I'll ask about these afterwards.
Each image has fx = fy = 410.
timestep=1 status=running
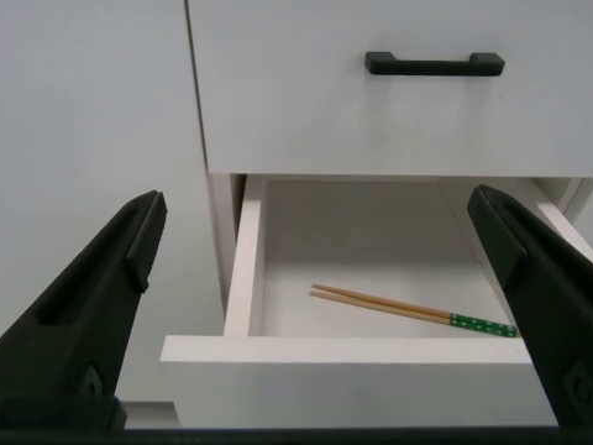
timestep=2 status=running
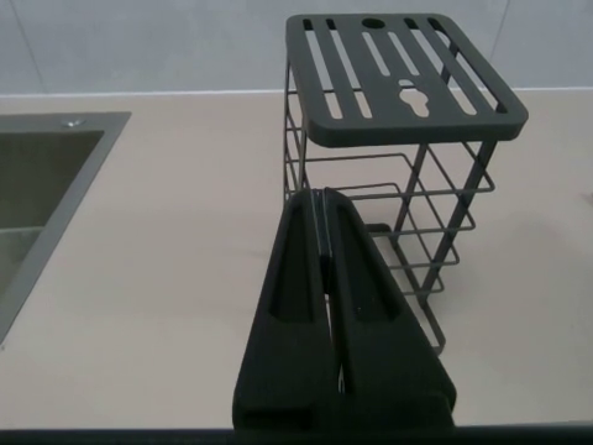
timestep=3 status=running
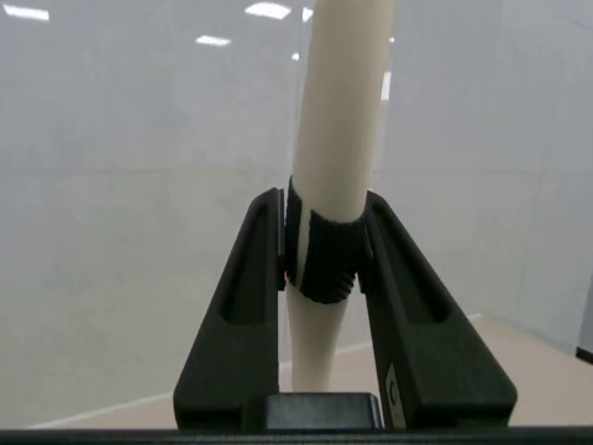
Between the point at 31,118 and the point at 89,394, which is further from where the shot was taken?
Between the point at 31,118 and the point at 89,394, the one that lies farther from the camera is the point at 89,394.
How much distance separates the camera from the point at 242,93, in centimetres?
Relative to the camera, the point at 242,93 sits at a depth of 65.4 cm.
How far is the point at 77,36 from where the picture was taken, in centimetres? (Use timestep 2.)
From where the picture was taken, the point at 77,36 is about 61.0 cm away.
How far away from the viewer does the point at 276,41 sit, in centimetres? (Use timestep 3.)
The z-distance from the camera to the point at 276,41 is 66.3 cm.
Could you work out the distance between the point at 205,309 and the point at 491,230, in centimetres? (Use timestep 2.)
The vector from the point at 205,309 to the point at 491,230 has a length of 30.5 cm.
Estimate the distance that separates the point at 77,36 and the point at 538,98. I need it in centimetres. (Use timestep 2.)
A string stretched from the point at 77,36 to the point at 538,98 would measure 76.0 cm.
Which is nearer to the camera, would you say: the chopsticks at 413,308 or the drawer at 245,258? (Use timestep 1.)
From the camera's viewpoint, the closer of the chopsticks at 413,308 and the drawer at 245,258 is the drawer.
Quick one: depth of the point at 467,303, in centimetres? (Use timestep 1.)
The estimated depth of the point at 467,303 from the camera is 46.8 cm.
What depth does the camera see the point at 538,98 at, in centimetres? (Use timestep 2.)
The point at 538,98 is at a depth of 70.1 cm.
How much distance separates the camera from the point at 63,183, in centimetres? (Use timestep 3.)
Seen from the camera, the point at 63,183 lies at a depth of 54.3 cm.
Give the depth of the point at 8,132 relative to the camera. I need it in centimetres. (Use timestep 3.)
The estimated depth of the point at 8,132 from the camera is 50.2 cm.
